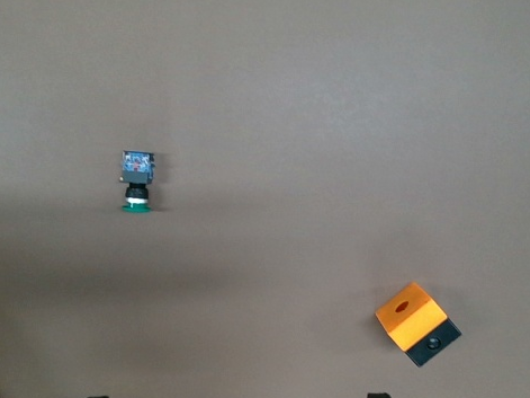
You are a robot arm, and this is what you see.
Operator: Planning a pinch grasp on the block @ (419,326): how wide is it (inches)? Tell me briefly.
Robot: About 3.6 inches, judging by the image.
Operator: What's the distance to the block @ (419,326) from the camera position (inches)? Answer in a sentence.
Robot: It's about 21.8 inches away.
